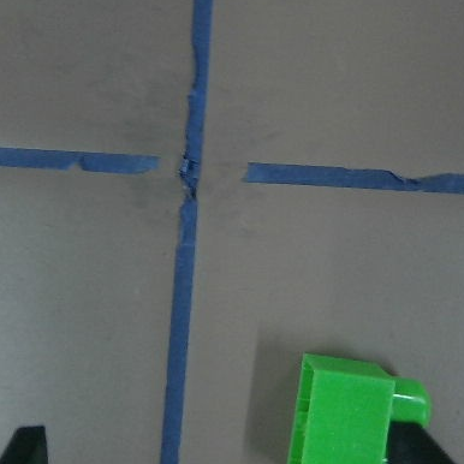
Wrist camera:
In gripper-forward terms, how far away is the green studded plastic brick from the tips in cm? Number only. 9
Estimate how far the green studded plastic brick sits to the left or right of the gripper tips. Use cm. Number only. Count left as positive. -7
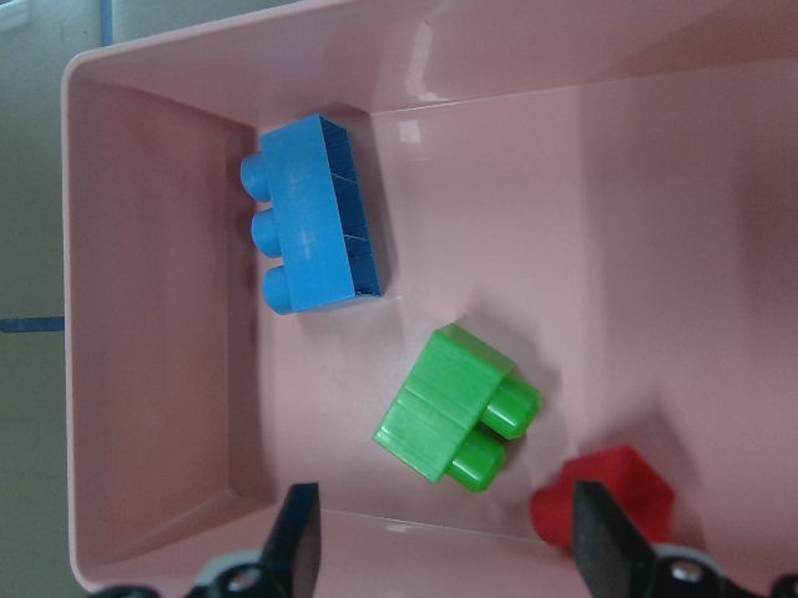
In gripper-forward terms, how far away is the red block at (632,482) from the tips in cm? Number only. 7
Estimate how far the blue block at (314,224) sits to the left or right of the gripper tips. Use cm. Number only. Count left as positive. +6
